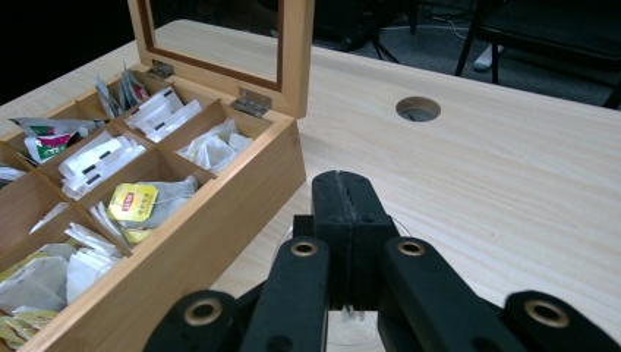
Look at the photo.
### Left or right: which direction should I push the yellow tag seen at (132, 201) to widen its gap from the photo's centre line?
left

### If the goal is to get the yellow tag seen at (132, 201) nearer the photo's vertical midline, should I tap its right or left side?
left

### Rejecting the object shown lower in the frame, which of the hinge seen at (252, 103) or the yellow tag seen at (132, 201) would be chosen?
the hinge

